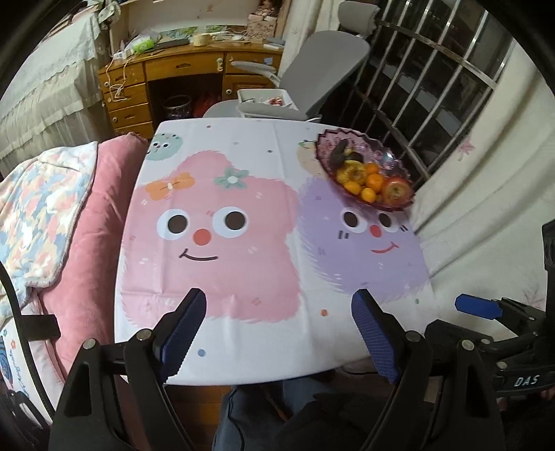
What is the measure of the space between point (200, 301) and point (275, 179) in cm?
39.2

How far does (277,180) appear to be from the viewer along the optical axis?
461 mm

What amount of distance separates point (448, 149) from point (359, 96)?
529mm

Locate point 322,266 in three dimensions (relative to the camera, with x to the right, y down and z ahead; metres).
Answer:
(0.084, 0.056, 0.382)

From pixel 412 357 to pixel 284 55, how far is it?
126.4cm

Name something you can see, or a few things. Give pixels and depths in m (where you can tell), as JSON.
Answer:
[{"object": "grey office chair", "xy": [312, 72], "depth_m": 0.673}, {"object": "pink glass fruit bowl", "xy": [370, 151]}, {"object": "cloth", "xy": [215, 222], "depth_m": 0.388}, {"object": "red apple", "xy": [395, 190], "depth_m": 0.385}, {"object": "barred window", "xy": [433, 80]}]

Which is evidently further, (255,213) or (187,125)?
(187,125)

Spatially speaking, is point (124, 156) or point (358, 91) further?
point (358, 91)

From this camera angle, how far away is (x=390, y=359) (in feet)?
0.215

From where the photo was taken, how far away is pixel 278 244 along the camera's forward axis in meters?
0.389

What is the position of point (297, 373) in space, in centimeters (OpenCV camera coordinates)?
(3.3, 21.8, 28.8)

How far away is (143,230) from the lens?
35.3 cm

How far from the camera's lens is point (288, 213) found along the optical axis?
0.424m

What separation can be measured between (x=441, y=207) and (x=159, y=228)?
0.626 m

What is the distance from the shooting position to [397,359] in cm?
6.2

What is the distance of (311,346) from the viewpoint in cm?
31.2

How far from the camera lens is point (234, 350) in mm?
291

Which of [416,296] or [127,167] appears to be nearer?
[416,296]
